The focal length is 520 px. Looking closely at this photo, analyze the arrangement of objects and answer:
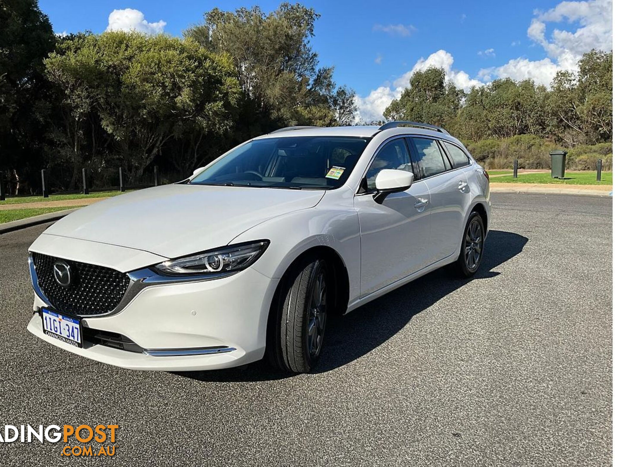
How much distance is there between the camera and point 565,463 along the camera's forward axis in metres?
2.51

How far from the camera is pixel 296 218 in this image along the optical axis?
3.28 m

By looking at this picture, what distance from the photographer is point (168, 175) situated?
1204 inches

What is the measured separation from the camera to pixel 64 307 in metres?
3.07

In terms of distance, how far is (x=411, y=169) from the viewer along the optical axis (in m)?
4.82

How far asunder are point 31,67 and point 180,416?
23781mm

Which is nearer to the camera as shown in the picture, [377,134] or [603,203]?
[377,134]

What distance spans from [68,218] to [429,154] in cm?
336

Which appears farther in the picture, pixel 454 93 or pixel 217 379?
pixel 454 93

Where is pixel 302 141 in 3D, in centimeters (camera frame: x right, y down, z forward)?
(-8, -82, 465)

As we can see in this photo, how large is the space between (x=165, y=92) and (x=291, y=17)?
2233cm

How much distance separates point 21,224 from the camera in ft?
33.4

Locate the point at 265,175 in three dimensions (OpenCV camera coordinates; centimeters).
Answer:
(-38, -48, 432)

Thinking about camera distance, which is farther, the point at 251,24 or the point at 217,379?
the point at 251,24

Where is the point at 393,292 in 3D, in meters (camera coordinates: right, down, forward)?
(0.83, 0.60, 5.34)

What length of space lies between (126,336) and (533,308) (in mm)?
3644

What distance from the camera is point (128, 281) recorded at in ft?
9.23

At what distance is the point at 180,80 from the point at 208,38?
18.1 m

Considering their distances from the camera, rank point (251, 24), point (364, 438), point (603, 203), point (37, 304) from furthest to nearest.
point (251, 24) > point (603, 203) > point (37, 304) > point (364, 438)

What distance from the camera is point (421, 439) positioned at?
270 centimetres

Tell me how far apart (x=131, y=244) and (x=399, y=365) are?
193 cm

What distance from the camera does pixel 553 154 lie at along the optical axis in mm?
22614

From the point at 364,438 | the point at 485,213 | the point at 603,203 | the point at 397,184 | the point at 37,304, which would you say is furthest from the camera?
the point at 603,203
